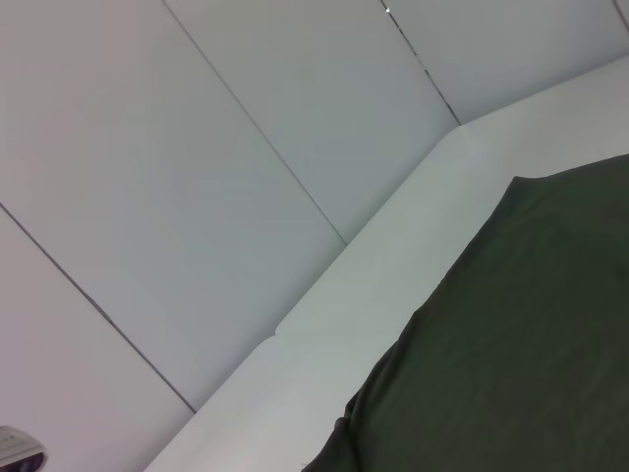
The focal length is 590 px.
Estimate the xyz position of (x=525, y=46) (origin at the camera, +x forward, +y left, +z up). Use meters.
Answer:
(1.012, -0.346, 0.323)

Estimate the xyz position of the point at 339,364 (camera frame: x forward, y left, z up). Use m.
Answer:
(0.708, -0.023, -0.150)

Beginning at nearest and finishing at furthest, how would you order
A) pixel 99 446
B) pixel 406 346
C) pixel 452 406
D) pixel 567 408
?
1. pixel 567 408
2. pixel 452 406
3. pixel 406 346
4. pixel 99 446

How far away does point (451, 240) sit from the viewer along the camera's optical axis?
2.583 ft

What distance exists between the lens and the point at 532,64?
1.03 m

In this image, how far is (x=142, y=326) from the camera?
87.3cm

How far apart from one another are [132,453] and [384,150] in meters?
0.67

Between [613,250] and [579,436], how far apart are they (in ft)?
0.68

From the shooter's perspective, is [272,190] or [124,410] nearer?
[124,410]

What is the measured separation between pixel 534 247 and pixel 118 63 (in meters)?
0.64

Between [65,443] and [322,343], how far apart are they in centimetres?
36.8

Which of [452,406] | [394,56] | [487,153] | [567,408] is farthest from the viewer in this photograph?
[394,56]

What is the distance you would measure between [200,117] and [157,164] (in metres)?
0.11

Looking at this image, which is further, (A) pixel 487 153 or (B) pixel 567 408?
(A) pixel 487 153

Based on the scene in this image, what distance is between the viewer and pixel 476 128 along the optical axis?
1.11 meters

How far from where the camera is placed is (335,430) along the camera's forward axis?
0.55m

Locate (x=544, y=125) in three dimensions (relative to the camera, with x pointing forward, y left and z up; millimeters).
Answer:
(903, -338, 170)

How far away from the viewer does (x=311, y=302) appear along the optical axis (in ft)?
3.08

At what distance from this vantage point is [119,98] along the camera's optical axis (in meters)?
0.88

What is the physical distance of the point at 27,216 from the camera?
805 mm

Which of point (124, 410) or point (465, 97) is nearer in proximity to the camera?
point (124, 410)

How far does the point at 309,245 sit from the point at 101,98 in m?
0.40

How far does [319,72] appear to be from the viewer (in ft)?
3.49
